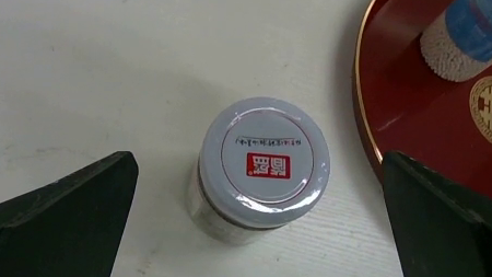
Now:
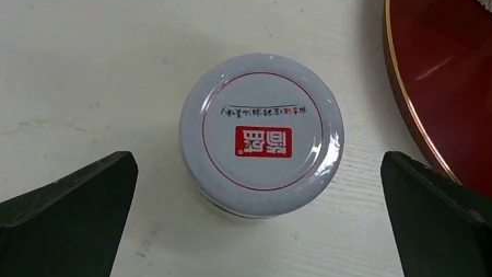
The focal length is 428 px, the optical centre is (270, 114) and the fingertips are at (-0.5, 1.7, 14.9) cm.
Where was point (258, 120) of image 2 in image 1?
[264, 149]
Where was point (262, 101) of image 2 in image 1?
[268, 134]
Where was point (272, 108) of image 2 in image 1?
[275, 140]
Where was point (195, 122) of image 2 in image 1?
[215, 147]
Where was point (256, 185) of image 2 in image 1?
[262, 199]
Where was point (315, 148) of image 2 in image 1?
[307, 173]
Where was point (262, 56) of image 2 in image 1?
[267, 99]
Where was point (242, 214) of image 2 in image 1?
[249, 223]
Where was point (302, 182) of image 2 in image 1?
[298, 198]
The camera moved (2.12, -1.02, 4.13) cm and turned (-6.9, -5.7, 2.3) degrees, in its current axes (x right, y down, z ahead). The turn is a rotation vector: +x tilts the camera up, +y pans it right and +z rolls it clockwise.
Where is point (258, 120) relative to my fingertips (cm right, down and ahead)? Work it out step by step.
Same point in image 1: (264, 149)
Lens distortion: small
With the camera's turn undone = (264, 149) rotated by (6.9, 5.7, -2.3) degrees = (307, 97)
Parallax in x = 307 - 258 = 49 px
Pixels from centre = 307 - 270 = 37 px
Depth = (focal length * move right - pixels from centre * move ahead) / parallax = (428 * 2.12 - 37 * 4.13) / 49 = (907.36 - 152.81) / 49 = 754.55 / 49 = 15.4 cm
Right of the camera = (x - centre x) * depth / focal length = (258 - 270) * 15.4 / 428 = -0.4 cm
Down from the camera = (y - centre y) * depth / focal length = (120 - 114) * 15.4 / 428 = 0.2 cm
From the fingertips = (right, down, depth) - fingertips = (-0.4, 0.2, 15.4) - (-0.5, 1.7, 14.9) = (0.1, -1.5, 0.5) cm
Is that point where the fingertips would close? maybe
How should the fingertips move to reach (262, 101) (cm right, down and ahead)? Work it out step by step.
Same point in image 1: (268, 134)
Lens distortion: small
With the camera's turn undone = (268, 134) rotated by (6.9, 5.7, -2.3) degrees = (311, 82)
Parallax in x = 311 - 262 = 49 px
Pixels from centre = 311 - 270 = 41 px
Depth = (focal length * move right - pixels from centre * move ahead) / parallax = (428 * 2.12 - 41 * 4.13) / 49 = (907.36 - 169.33) / 49 = 738.03 / 49 = 15.1 cm
Right of the camera = (x - centre x) * depth / focal length = (262 - 270) * 15.1 / 428 = -0.3 cm
Down from the camera = (y - centre y) * depth / focal length = (101 - 114) * 15.1 / 428 = -0.5 cm
From the fingertips = (right, down, depth) - fingertips = (-0.3, -0.5, 15.1) - (-0.5, 1.7, 14.9) = (0.2, -2.2, 0.2) cm
Is that point where the fingertips would close? no
